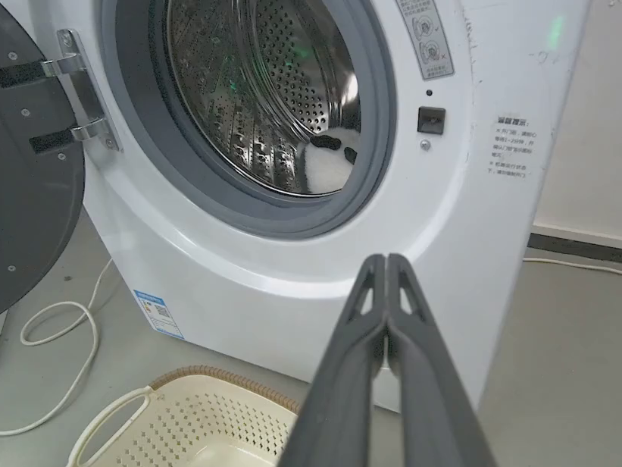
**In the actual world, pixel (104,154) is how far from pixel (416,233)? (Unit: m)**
The distance is about 0.429 m.

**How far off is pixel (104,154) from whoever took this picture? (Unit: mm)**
Close to 557 mm.

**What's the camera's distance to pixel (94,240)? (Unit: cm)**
116.0 cm, roughly.

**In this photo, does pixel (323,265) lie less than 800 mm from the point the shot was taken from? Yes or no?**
Yes

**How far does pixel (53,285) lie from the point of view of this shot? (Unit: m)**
About 1.013 m.

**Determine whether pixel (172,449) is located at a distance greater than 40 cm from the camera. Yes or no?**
Yes

